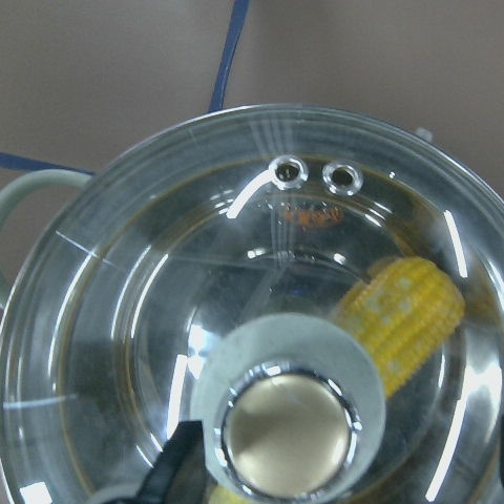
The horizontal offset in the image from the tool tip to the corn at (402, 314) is 0.034 m to the right.
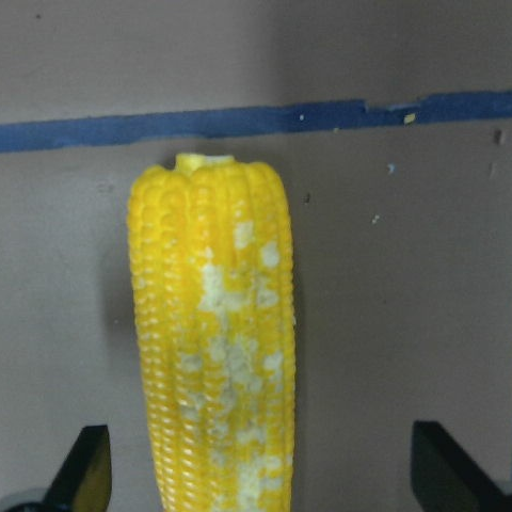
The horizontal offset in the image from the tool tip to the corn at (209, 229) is 0.015 m to the left.
